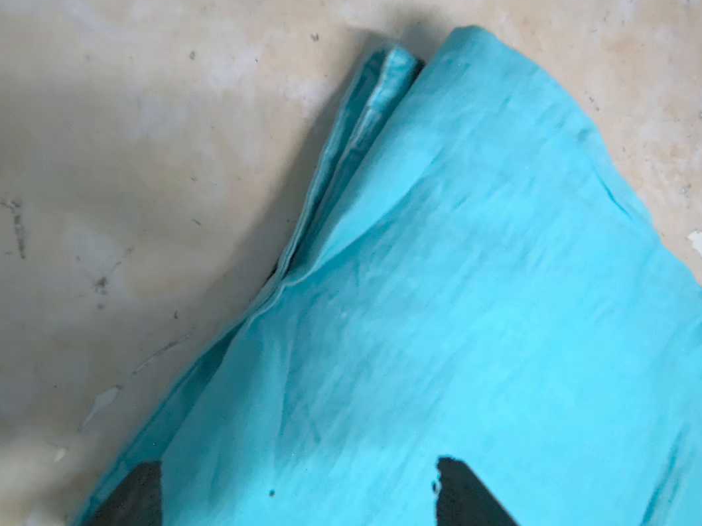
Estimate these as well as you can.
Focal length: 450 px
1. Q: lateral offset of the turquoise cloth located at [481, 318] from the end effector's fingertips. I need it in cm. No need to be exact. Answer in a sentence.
The lateral shift required before the jaws line up with the turquoise cloth is 6 cm to the right.
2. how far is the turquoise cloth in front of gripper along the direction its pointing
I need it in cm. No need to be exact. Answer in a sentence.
Along where the gripper points, the separation between its tips and the turquoise cloth is 6 cm.
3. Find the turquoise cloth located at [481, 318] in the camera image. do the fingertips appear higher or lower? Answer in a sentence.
In the camera image, the fingertips appear lower than the turquoise cloth located at [481, 318].
